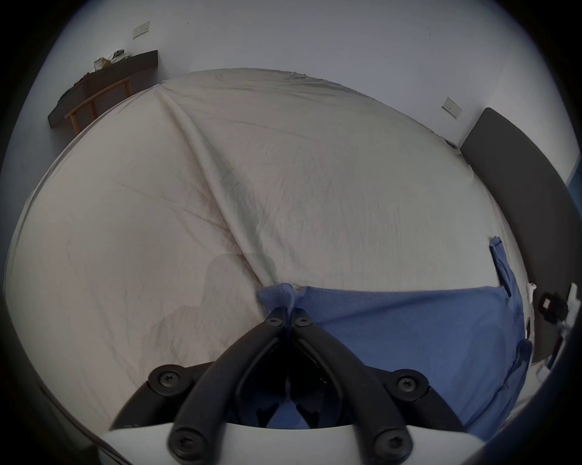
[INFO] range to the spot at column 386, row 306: 5 inches
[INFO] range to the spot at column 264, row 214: 6 inches
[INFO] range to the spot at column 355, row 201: 7 inches
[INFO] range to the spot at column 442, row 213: 8 inches
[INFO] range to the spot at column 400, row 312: 5 inches
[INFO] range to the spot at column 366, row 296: 5 inches
